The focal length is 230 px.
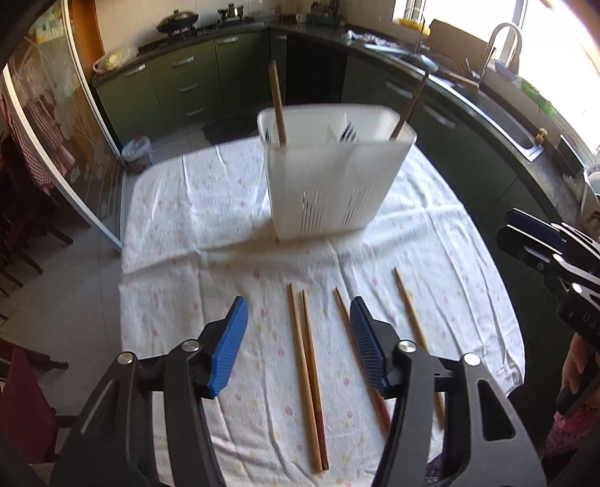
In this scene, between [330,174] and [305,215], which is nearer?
[330,174]

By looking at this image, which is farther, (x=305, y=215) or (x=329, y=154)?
(x=305, y=215)

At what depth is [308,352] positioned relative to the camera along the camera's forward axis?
0.236 m

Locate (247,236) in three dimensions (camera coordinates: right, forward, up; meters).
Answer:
(-0.068, 0.303, 0.012)

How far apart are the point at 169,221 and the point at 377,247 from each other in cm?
30.7

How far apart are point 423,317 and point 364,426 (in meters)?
0.154

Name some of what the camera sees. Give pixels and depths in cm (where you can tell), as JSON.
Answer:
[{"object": "cloth-covered table", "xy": [180, 232], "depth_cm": 30.5}, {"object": "sink", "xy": [503, 112]}, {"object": "white utensil basket", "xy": [330, 176], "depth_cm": 20.5}]

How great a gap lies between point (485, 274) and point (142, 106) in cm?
193.0

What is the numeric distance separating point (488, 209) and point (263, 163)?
63.8cm

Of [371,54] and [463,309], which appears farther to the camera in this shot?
[371,54]

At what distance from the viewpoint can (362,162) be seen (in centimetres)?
19.3

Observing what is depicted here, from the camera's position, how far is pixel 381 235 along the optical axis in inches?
12.18

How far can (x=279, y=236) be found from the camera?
11.39 inches

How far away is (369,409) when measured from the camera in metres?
0.203

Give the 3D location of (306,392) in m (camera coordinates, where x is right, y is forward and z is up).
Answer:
(0.009, 0.212, -0.158)

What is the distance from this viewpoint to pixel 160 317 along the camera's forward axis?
244 mm

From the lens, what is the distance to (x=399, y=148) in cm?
18.4

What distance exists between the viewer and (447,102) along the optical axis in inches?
18.57
